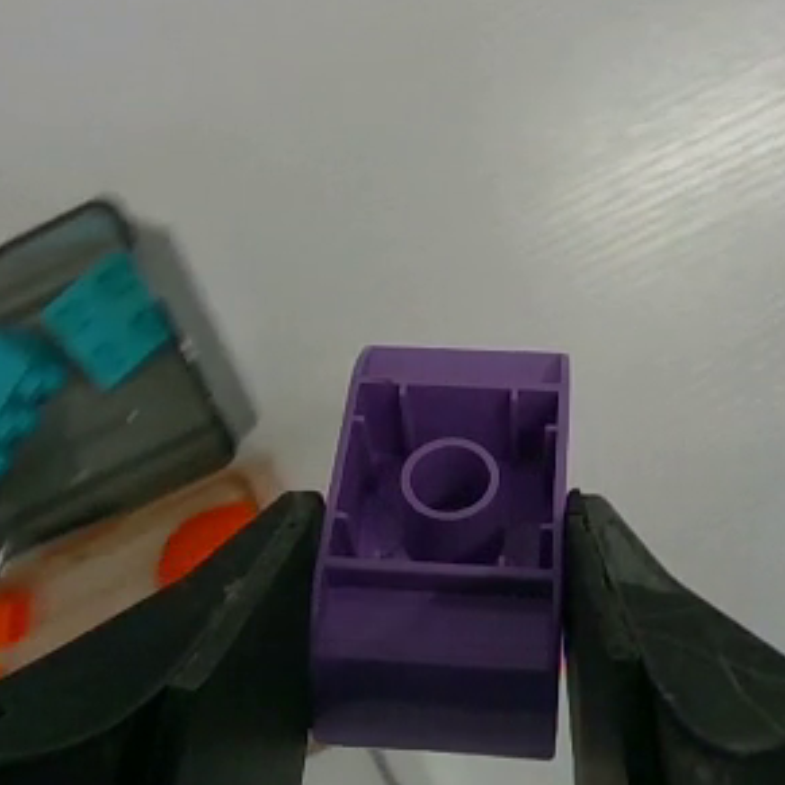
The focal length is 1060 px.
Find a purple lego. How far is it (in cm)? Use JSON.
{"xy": [438, 565], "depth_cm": 13.3}
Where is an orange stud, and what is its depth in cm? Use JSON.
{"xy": [1, 619], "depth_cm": 33.9}
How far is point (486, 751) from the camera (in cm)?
13.6
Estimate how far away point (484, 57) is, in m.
0.343
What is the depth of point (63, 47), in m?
0.338
